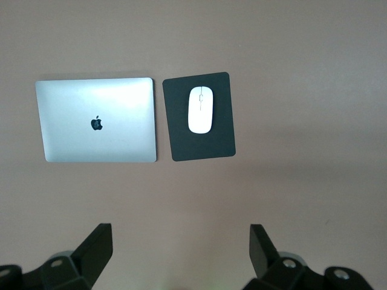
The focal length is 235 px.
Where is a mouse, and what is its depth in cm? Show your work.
Pixel: (201, 110)
Opposite edges: (200, 86), (200, 133)
Apparent size = 133 - 86 = 47 px
Physical size ~ 11.4 cm
Distance = focal length * physical size / apparent size = 235 * 11.4 / 47 = 57.0 cm
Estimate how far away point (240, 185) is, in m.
0.615
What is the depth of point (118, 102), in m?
0.584
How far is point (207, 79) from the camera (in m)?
0.568
